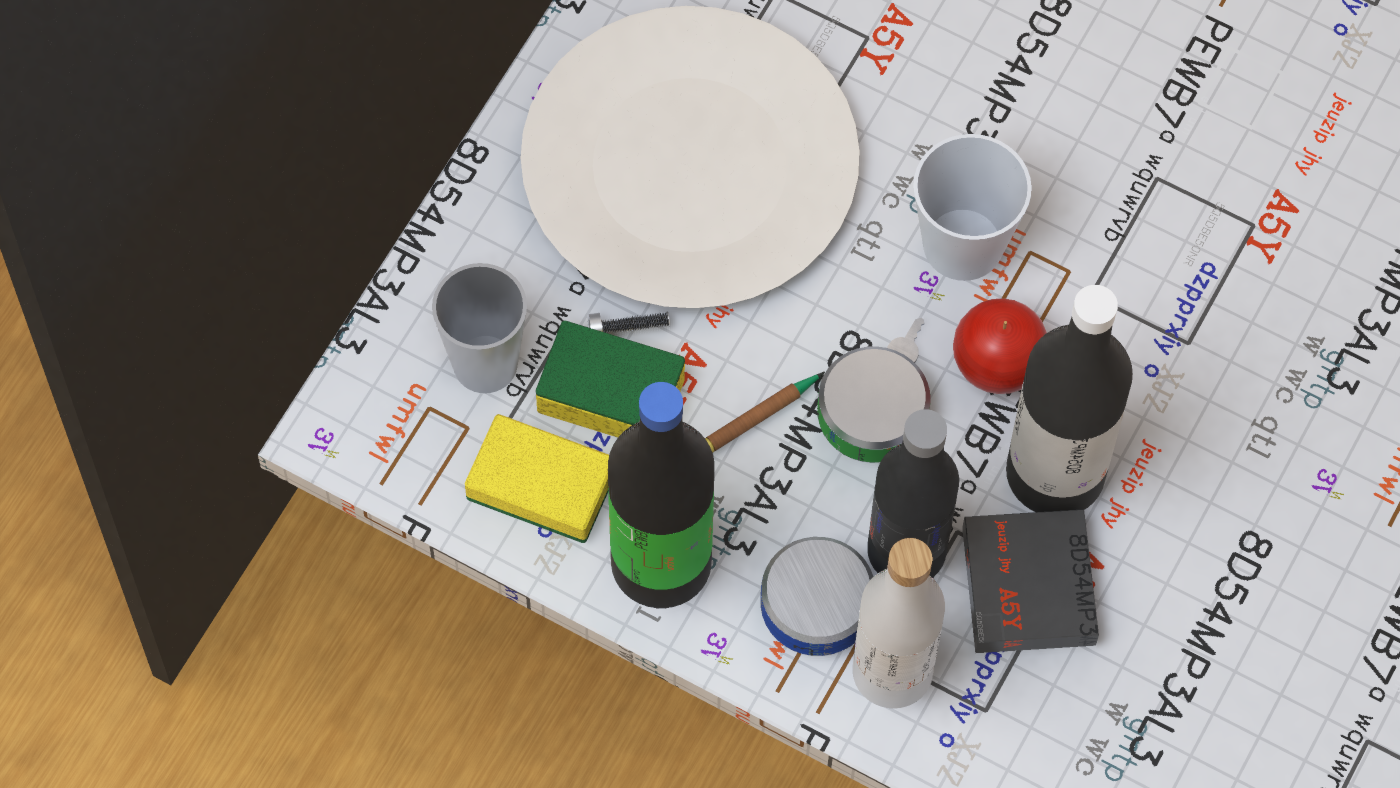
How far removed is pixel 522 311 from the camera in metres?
2.915

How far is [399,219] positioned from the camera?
12.031 feet

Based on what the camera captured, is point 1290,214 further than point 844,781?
No

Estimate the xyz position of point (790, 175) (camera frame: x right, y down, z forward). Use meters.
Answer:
(0.071, -0.171, 3.075)

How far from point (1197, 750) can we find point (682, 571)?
15.87 inches

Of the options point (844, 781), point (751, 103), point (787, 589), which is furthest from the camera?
point (844, 781)

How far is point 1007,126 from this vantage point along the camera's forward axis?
10.168ft

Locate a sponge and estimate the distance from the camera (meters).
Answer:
(601, 378), 2.966 meters

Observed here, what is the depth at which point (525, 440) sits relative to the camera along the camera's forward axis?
2955 mm

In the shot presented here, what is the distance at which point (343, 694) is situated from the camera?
3.693 metres

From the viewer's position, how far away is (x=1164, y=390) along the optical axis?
118.47 inches

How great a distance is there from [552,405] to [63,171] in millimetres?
412

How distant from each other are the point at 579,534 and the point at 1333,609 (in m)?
0.568

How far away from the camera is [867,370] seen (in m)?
2.975

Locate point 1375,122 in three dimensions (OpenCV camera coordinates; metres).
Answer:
(0.535, -0.215, 3.103)

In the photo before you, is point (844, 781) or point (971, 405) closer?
point (971, 405)

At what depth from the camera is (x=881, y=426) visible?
2.957 m

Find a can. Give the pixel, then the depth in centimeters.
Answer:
[870, 401], 296.5 centimeters

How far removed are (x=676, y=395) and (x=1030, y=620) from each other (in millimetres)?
387
